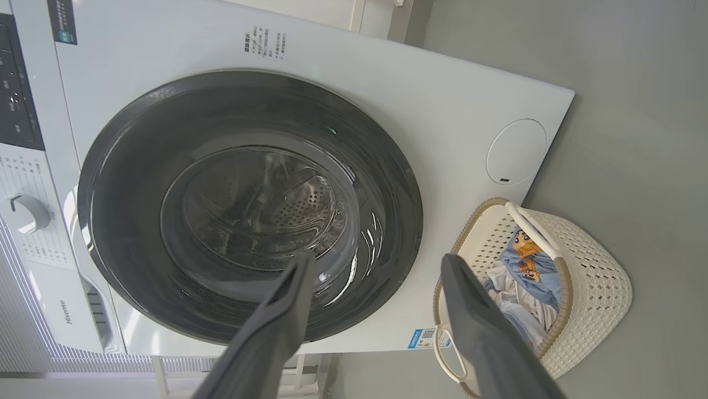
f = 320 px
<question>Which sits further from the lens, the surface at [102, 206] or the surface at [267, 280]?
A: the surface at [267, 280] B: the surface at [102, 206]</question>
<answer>A: the surface at [267, 280]</answer>
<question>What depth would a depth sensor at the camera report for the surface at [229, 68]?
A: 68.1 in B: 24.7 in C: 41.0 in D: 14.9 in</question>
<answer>D: 14.9 in</answer>
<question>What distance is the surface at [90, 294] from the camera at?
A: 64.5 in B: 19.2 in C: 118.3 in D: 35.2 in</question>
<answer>B: 19.2 in</answer>
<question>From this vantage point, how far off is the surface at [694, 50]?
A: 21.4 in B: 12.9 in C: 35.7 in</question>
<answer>B: 12.9 in</answer>
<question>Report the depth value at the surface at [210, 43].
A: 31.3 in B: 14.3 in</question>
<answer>B: 14.3 in</answer>
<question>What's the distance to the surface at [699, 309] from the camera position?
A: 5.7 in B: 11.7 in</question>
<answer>B: 11.7 in</answer>
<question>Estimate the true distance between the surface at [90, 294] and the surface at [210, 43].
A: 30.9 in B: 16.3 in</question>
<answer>B: 16.3 in</answer>
